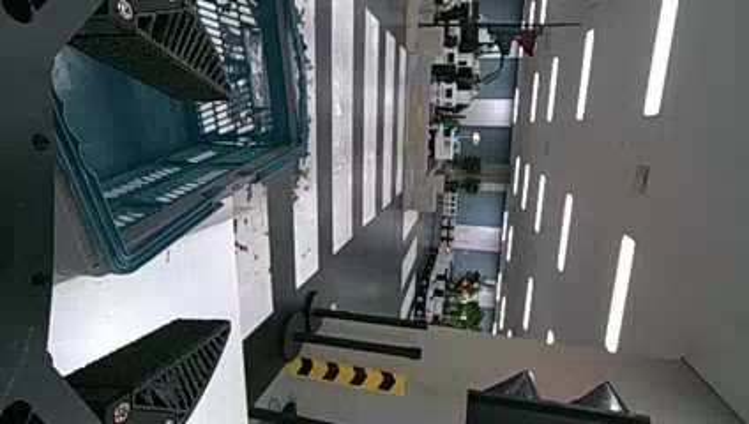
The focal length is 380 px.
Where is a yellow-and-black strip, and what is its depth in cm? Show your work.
Location: (345, 375)
Endpoints: (290, 364), (403, 385)
Size in the image = √((403 - 290)² + (385 - 364)²) = 115 px
True size ≈ 78.0 cm
Depth = focal length · true size / size in the image = 380 · 78.0 / 115 = 257.7 cm
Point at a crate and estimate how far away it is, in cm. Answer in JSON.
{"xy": [159, 154], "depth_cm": 45.0}
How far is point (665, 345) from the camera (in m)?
2.938
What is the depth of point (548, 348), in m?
2.856
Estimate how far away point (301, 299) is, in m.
2.744
